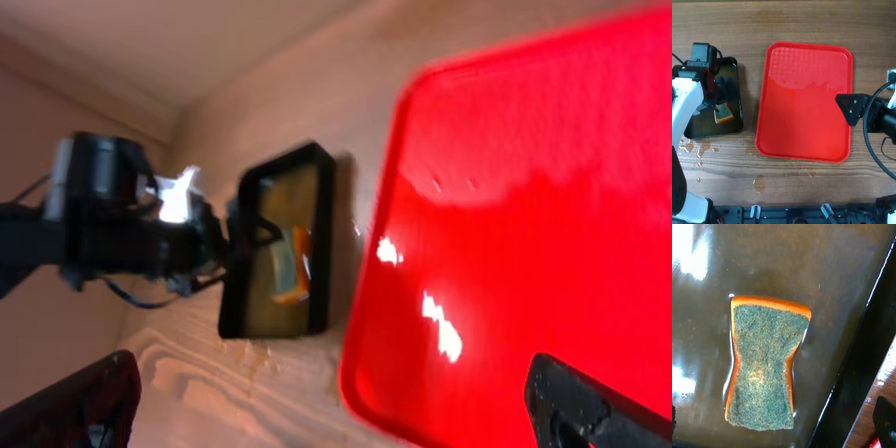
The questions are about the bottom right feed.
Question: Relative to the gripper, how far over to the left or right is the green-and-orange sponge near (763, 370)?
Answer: Left 0.7 centimetres

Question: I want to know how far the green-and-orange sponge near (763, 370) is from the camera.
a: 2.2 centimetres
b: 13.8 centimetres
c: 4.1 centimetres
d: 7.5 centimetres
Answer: b

